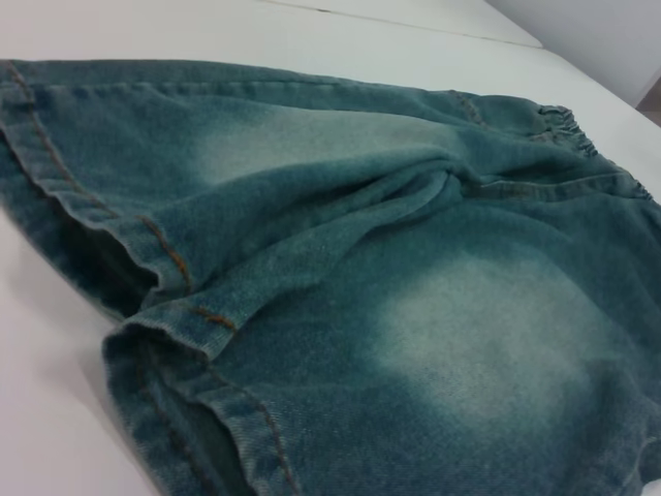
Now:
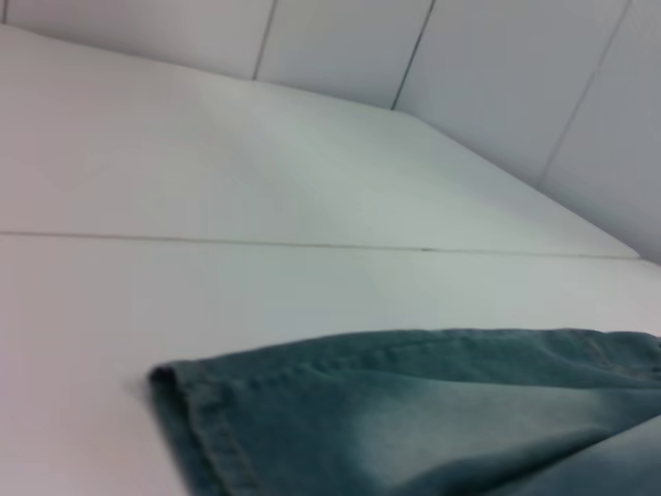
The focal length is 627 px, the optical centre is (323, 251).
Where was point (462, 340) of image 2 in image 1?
[332, 85]
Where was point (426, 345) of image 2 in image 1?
[291, 85]
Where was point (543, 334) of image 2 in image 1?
[421, 90]
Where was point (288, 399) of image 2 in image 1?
[120, 111]
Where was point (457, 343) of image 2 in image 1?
[326, 87]
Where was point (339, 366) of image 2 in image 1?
[186, 90]
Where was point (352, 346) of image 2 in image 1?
[206, 75]
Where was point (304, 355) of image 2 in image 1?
[145, 75]
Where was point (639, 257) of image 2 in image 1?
[542, 47]
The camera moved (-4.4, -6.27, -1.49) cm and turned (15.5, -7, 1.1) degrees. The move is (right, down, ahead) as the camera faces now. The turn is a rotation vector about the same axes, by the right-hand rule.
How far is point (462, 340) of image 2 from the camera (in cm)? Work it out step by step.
Match in image 1: (332, 85)
Lens distortion: small
Corrected for the turn = (332, 85) rotated by (-15.5, 7, -1.1) degrees = (406, 257)
Disparity in y = 257 - 340 = -83 px
Pixels from centre = 257 - 251 = 6 px
Depth = (focal length · move down - pixels from centre · move ahead) / disparity = (627 · (-6.27) - 6 · (-1.49)) / (-83) = (-3931.29 - (-8.94)) / (-83) = -3922.35 / (-83) = 47.3 cm
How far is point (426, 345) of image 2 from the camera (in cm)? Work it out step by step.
Match in image 1: (291, 85)
Lens distortion: small
Corrected for the turn = (291, 85) rotated by (-15.5, 7, -1.1) degrees = (366, 258)
Disparity in y = 258 - 345 = -87 px
Pixels from centre = 258 - 251 = 7 px
Depth = (focal length · move down - pixels from centre · move ahead) / disparity = (627 · (-6.27) - 7 · (-1.49)) / (-87) = (-3931.29 - (-10.43)) / (-87) = -3920.86 / (-87) = 45.1 cm
